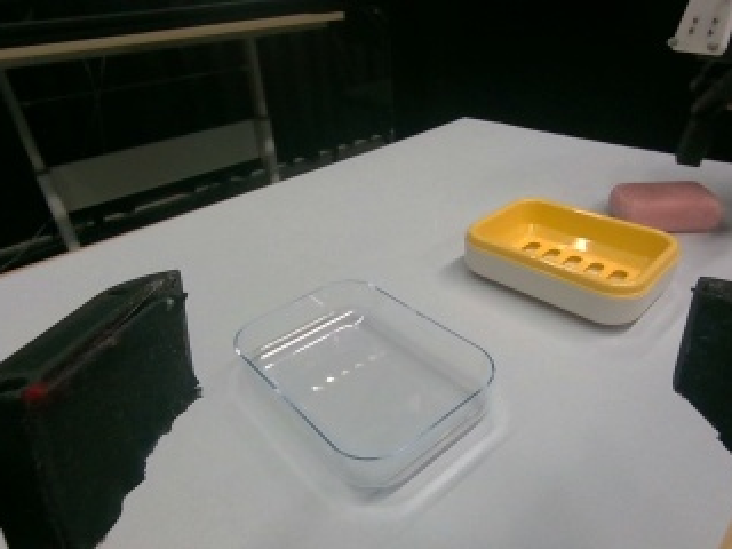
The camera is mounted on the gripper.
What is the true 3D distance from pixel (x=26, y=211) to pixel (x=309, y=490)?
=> 2.06 m
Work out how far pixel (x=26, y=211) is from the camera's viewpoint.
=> 1.86 m
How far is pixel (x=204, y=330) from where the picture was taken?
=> 0.35 m
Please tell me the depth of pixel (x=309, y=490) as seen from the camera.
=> 0.23 m
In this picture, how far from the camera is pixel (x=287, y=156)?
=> 2.45 m
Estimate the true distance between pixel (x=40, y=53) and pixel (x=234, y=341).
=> 1.30 m
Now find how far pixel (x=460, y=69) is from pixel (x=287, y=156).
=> 1.26 m
